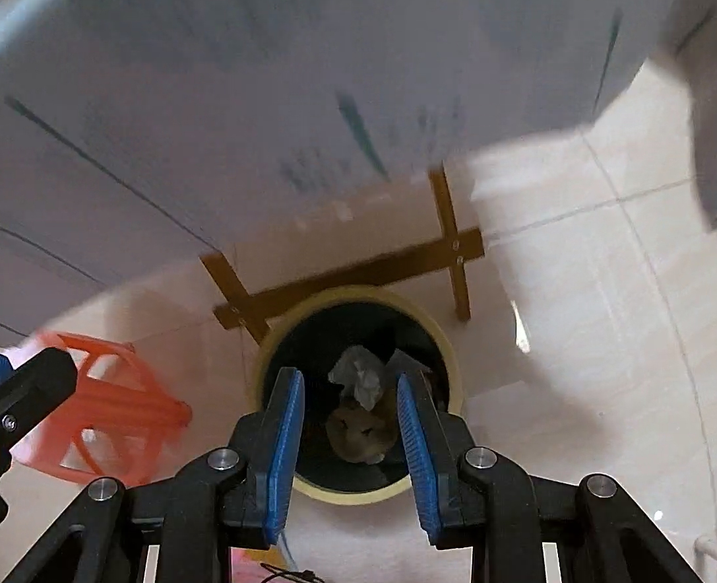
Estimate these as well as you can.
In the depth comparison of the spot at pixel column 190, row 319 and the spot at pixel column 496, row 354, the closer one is the spot at pixel column 496, row 354.
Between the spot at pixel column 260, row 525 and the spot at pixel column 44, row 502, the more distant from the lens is the spot at pixel column 44, row 502.
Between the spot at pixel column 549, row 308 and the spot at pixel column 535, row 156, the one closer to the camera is the spot at pixel column 549, row 308.
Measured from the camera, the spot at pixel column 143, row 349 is eighty-six centimetres away.
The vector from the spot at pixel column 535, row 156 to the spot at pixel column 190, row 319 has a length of eighty-three centimetres.
